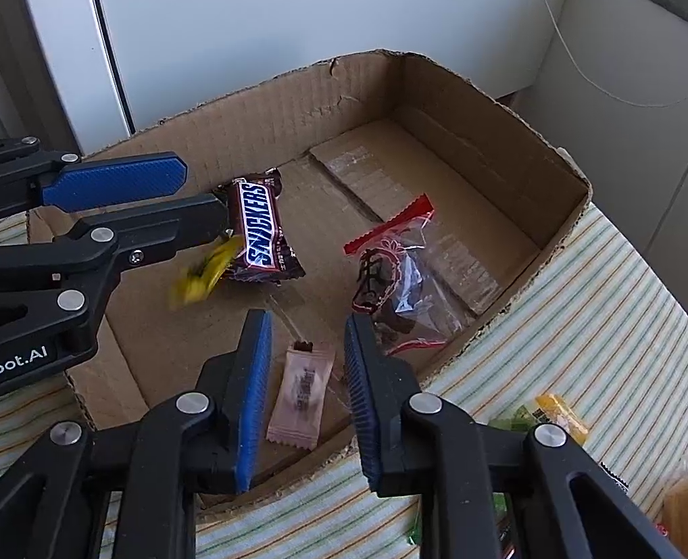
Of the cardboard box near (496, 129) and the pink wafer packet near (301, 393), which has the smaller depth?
the pink wafer packet

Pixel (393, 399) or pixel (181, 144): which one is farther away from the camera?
pixel (181, 144)

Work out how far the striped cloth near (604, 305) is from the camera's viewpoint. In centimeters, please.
23.1 cm

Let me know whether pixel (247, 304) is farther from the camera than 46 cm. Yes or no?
no

